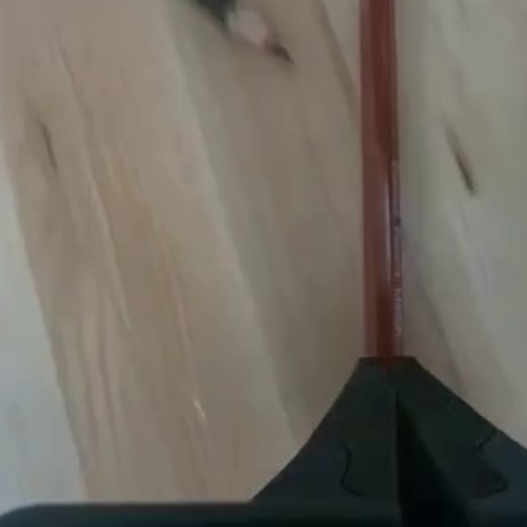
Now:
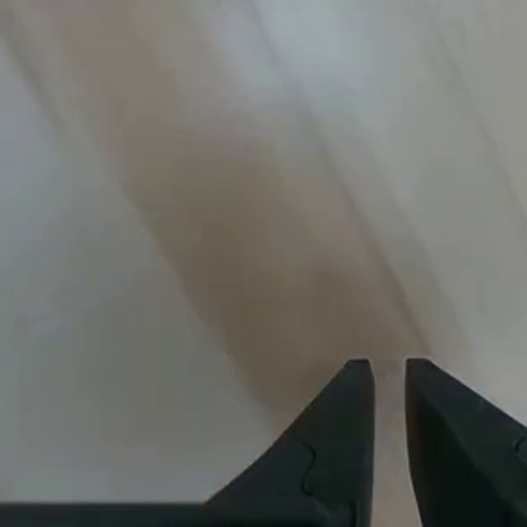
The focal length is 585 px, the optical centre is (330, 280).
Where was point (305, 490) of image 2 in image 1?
on the gripper
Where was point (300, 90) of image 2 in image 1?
out of view
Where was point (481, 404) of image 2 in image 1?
on the gripper
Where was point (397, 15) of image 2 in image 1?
out of view
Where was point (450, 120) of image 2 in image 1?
out of view
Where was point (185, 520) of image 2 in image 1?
on the gripper
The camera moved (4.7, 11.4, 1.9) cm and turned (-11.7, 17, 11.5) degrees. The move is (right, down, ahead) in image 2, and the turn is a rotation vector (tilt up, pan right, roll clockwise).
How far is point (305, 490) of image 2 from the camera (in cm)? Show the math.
Same point in image 1: it moves with the camera, so can't triangulate
Depth: about 6.0 cm
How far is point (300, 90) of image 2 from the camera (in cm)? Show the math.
Same point in image 1: out of view, so can't triangulate
Depth: about 10.5 cm
